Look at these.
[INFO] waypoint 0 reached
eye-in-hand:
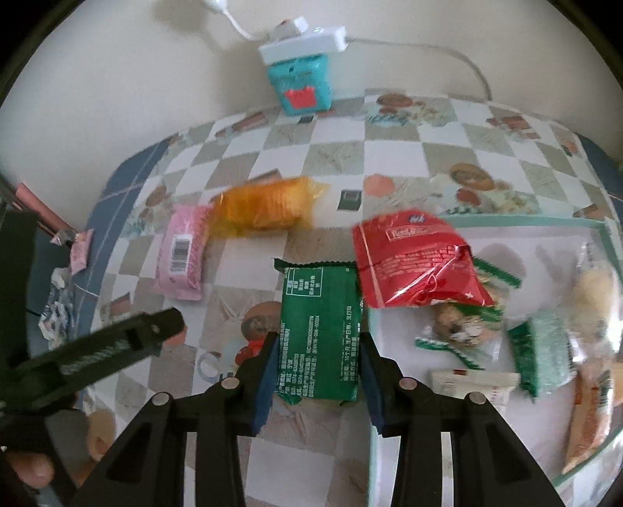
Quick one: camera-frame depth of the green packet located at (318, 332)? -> 110 millimetres
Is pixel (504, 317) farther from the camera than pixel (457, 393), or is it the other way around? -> pixel (504, 317)
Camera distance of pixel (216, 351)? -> 185 millimetres
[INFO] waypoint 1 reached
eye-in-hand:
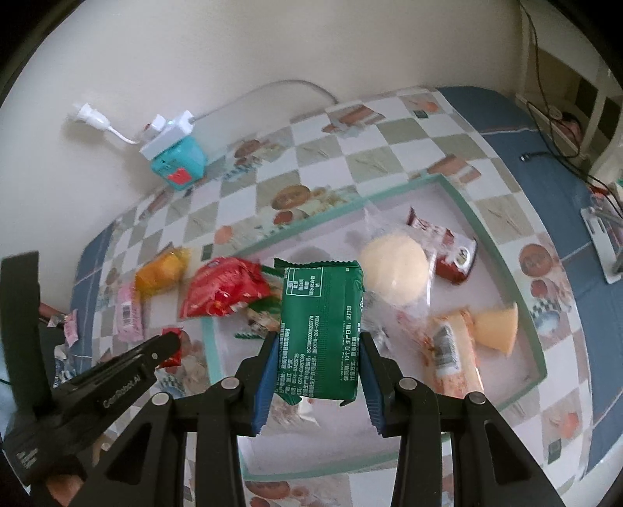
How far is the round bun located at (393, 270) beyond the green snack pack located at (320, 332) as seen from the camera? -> 51 millimetres
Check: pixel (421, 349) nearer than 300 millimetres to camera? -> yes
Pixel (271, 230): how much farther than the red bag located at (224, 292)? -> 72 millimetres
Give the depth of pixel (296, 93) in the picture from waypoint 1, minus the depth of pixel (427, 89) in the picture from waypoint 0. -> 69 millimetres
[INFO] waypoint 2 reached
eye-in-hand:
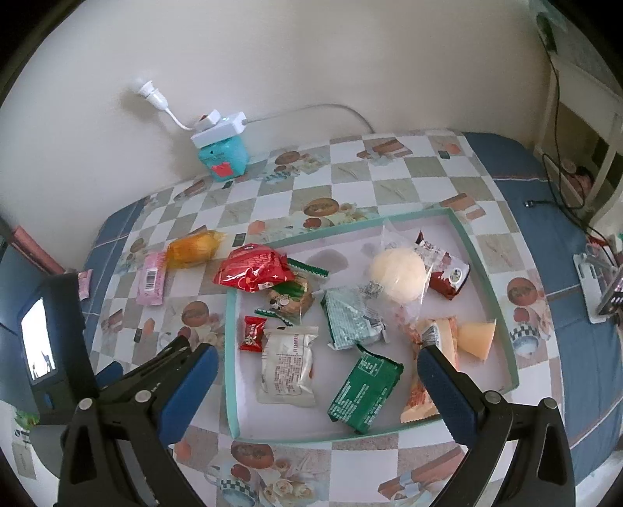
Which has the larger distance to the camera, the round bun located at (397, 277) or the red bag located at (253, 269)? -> the red bag
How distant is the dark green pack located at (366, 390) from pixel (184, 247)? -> 309 millimetres
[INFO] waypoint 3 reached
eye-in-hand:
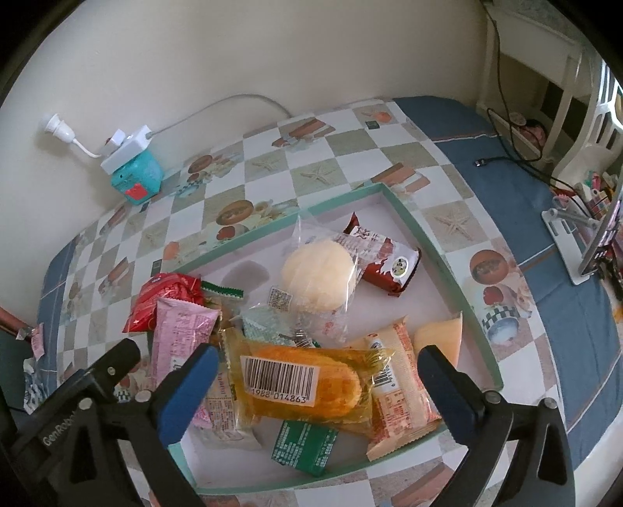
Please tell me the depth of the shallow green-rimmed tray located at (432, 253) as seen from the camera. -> 198 millimetres
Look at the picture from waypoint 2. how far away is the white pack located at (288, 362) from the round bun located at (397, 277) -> 132 millimetres
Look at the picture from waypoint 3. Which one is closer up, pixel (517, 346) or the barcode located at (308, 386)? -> the barcode located at (308, 386)
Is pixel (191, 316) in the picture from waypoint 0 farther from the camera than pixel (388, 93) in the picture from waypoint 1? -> no
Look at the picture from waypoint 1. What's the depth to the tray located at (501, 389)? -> 148 millimetres
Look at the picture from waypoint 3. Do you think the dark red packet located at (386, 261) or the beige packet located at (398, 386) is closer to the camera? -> the beige packet
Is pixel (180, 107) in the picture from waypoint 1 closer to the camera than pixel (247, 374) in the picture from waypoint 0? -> no
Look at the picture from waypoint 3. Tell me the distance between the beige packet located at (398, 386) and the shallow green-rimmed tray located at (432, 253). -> 121 millimetres
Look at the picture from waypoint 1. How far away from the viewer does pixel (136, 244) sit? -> 380 millimetres
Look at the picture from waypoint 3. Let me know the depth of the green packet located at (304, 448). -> 143 millimetres
